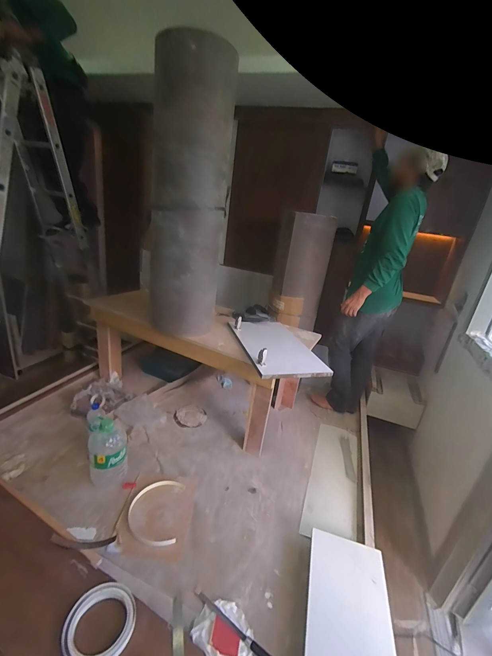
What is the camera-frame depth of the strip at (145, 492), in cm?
117.8
